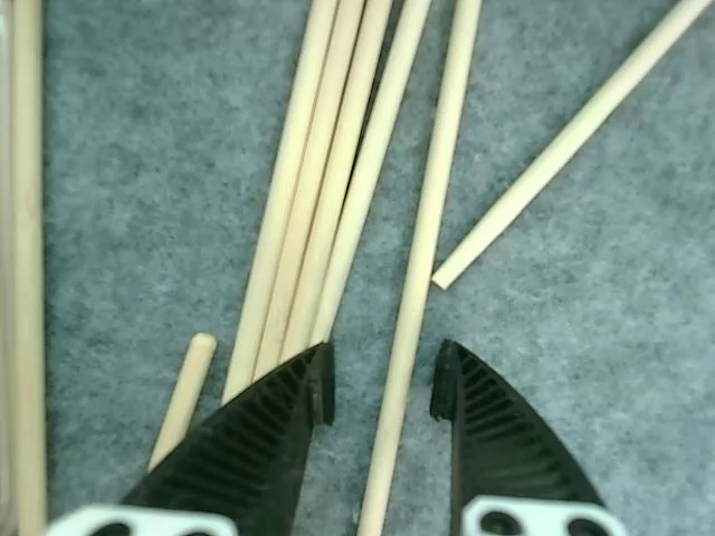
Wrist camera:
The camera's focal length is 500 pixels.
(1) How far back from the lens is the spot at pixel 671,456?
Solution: About 123 mm.
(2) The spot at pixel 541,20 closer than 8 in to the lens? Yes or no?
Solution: Yes.
